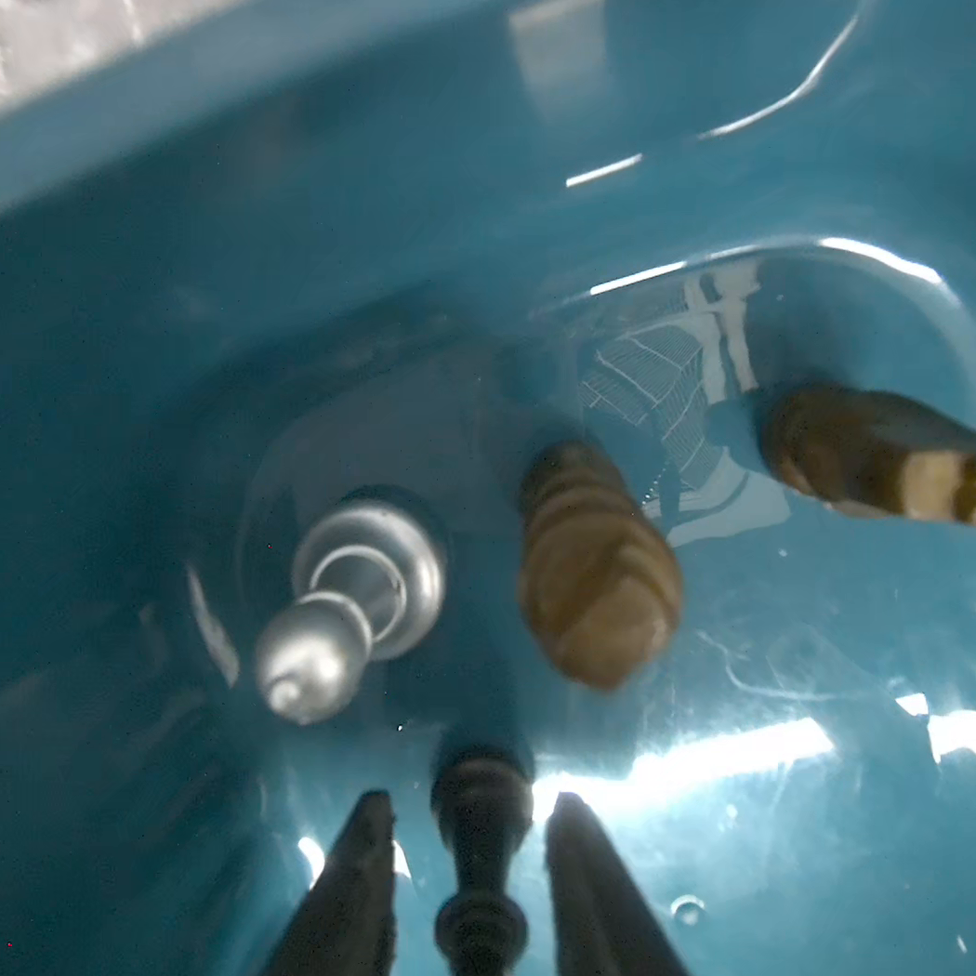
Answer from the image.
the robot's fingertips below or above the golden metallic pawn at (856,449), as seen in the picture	below
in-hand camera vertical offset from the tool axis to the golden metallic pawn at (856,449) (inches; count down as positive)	-2
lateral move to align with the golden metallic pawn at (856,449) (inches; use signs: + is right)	2
